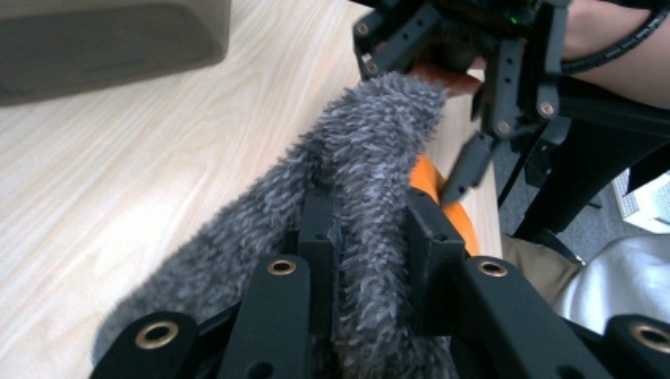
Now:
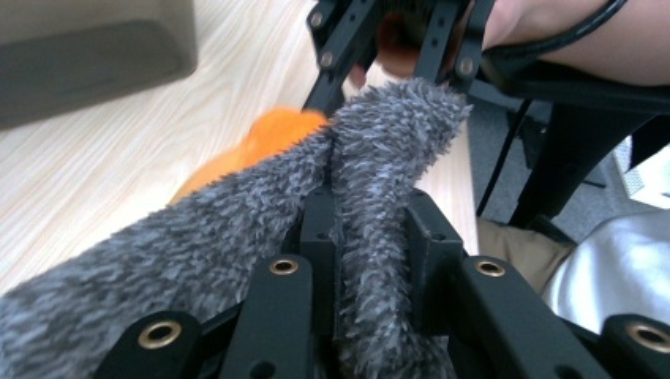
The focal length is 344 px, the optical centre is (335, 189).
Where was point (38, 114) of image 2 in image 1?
[68, 89]
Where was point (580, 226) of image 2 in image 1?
[574, 244]
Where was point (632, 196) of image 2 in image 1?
[626, 218]
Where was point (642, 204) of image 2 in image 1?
[634, 227]
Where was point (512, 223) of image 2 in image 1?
[518, 236]
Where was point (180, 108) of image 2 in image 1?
[210, 94]
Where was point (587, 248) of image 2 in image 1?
[598, 265]
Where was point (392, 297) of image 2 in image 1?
moved
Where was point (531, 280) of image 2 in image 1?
[542, 291]
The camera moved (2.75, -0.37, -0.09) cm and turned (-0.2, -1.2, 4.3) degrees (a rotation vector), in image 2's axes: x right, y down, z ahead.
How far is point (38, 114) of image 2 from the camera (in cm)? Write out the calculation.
In image 1: (68, 89)
Lens distortion: small
With the camera's turn undone = (68, 89) rotated by (0.2, 1.2, -4.3) degrees = (72, 109)
Parallax in x = 72 - 38 = 34 px
Pixels from centre = 72 - 335 = -263 px
Depth = (focal length * move right - pixels from centre * move ahead) / parallax = (344 * 2.75 - (-263) * (-0.09)) / 34 = (946 - 23.67) / 34 = 922.33 / 34 = 27.1 cm
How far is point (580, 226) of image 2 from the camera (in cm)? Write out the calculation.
In image 1: (574, 244)
Lens distortion: small
With the camera's turn undone = (574, 244) rotated by (0.2, 1.2, -4.3) degrees = (588, 225)
Parallax in x = 588 - 580 = 8 px, too small to triangulate
Depth by eye ≈ 112.5 cm
